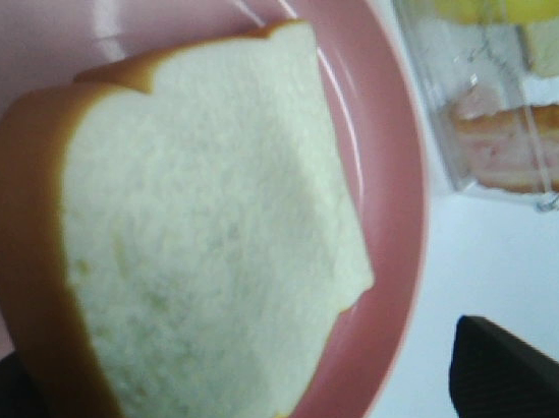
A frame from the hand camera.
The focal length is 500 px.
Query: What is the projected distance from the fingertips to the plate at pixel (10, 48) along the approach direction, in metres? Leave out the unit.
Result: 0.043
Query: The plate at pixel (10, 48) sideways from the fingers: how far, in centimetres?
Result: 6.9 to the left
